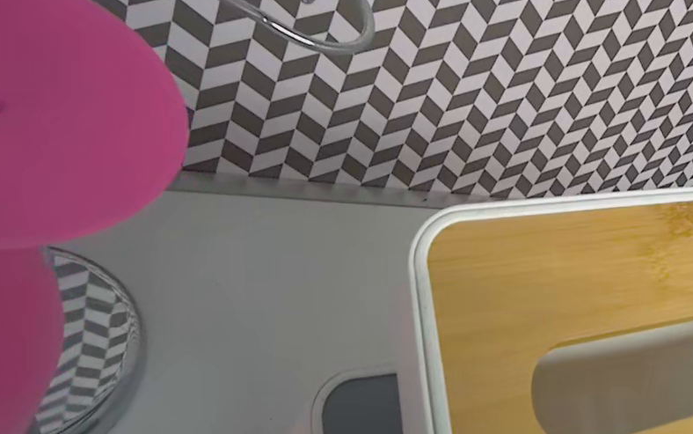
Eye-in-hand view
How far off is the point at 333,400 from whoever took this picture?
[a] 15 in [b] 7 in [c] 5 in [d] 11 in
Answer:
d
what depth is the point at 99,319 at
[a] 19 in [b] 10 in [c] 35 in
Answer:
a
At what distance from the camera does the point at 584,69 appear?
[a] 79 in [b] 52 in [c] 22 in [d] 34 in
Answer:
c
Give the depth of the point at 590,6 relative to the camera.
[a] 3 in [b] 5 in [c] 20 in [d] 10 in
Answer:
c
